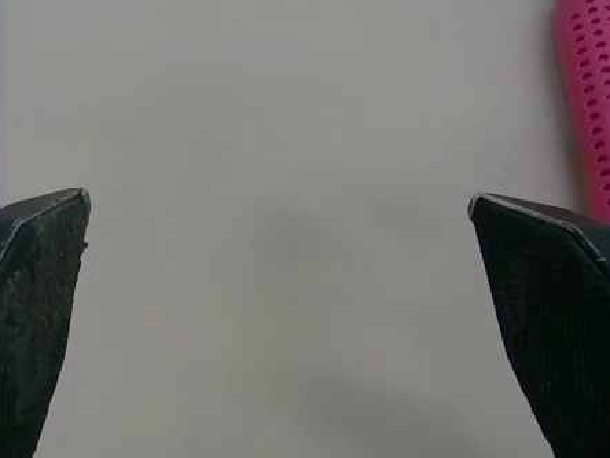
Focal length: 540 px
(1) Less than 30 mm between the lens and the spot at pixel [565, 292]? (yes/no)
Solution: No.
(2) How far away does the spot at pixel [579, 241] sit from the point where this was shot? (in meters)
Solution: 0.072 m.
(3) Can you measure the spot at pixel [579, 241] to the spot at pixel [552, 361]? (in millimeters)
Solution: 17 mm.
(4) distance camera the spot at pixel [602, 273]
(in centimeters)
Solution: 6.8 cm.
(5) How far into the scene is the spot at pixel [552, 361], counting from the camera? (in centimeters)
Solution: 7.6 cm.
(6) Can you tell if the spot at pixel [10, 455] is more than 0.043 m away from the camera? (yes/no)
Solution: Yes.
